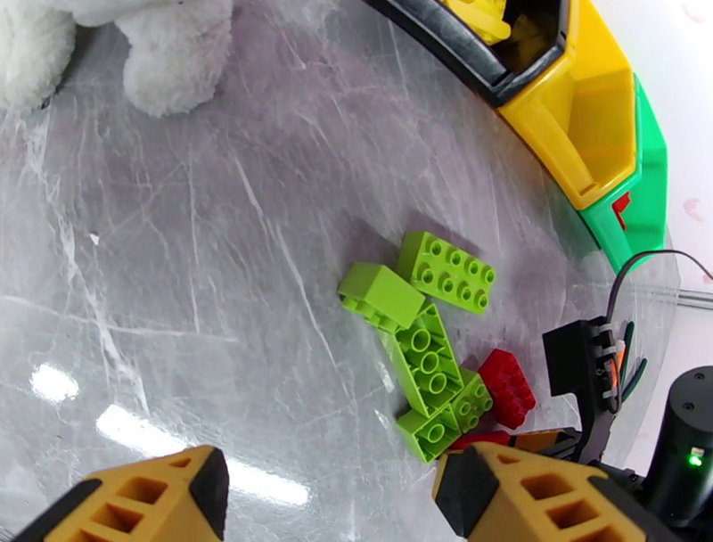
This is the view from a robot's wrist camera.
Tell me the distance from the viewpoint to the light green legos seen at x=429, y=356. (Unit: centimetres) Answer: Depth: 21.2 cm.
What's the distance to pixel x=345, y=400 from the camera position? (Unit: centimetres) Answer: The camera is 20.9 cm from pixel x=345, y=400.
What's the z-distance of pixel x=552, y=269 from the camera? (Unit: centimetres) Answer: Approximately 28.9 cm.
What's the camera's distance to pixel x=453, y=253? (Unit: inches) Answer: About 8.1 in.
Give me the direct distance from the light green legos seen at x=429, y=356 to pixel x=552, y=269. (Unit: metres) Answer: ~0.161 m
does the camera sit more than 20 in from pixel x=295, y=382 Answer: no
